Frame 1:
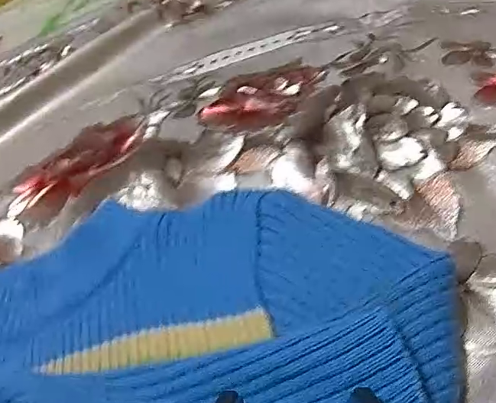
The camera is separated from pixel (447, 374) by 146 mm.
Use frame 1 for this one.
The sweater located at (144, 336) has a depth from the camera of 215 mm.
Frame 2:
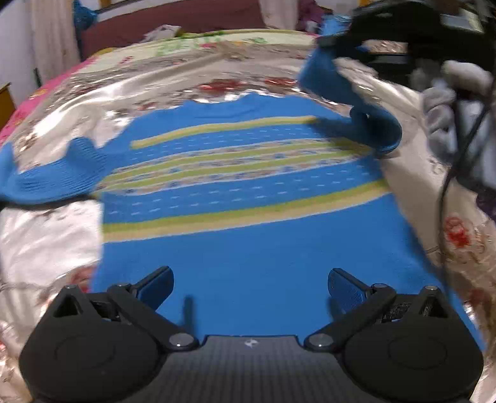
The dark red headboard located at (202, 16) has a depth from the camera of 1496 mm.
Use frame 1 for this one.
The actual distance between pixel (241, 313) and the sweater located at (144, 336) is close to 41 mm.
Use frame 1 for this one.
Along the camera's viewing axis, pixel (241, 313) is 205 mm out.
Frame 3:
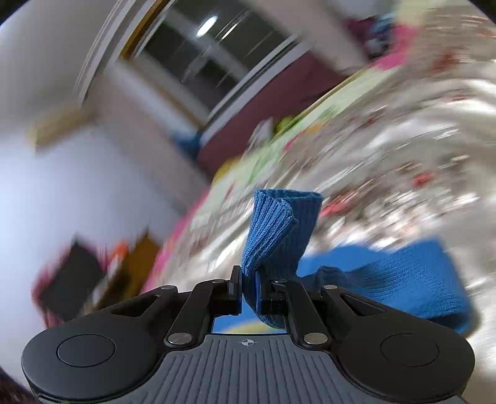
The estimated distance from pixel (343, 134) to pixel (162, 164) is 2137 mm.
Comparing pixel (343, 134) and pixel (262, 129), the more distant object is pixel (262, 129).
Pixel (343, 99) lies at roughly 699 mm from the camera.
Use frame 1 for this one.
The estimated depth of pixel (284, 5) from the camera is 475 mm.
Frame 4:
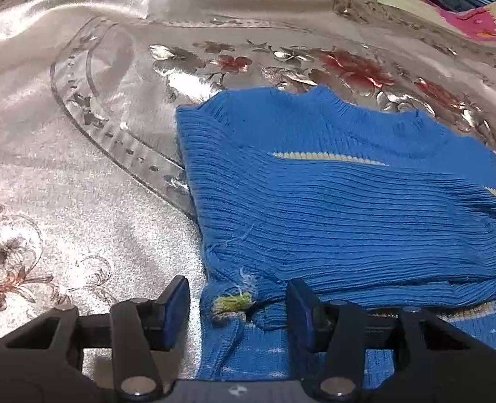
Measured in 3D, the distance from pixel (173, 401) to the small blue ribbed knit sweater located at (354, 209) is 161 mm.
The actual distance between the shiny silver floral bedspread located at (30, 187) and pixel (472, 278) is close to 269 mm.
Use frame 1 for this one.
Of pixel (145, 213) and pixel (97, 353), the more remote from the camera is pixel (145, 213).
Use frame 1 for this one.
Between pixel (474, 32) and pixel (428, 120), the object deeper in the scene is pixel (474, 32).
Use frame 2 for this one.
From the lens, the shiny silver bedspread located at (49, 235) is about 208 mm away.
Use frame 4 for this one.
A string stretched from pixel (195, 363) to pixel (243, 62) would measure 263 mm.
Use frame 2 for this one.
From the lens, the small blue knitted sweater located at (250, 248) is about 205 mm away.
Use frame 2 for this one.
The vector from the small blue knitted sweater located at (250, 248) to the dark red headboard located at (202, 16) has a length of 2060 mm.
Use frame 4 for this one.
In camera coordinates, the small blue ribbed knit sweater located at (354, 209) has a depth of 193 mm.
